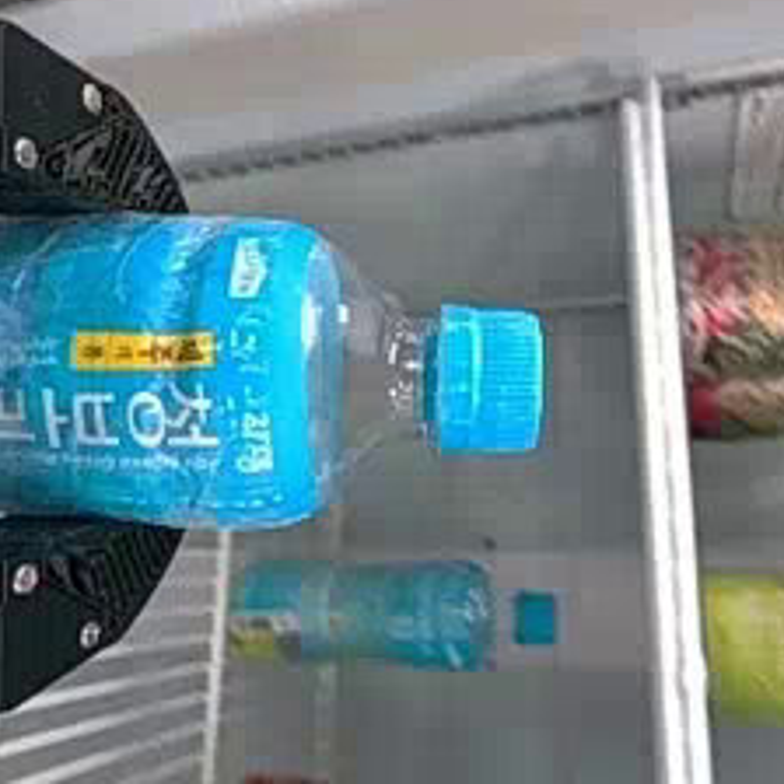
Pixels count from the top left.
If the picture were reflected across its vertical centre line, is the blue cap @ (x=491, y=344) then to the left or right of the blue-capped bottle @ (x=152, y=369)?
Left
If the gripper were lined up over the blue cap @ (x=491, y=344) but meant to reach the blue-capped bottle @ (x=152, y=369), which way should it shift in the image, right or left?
Left
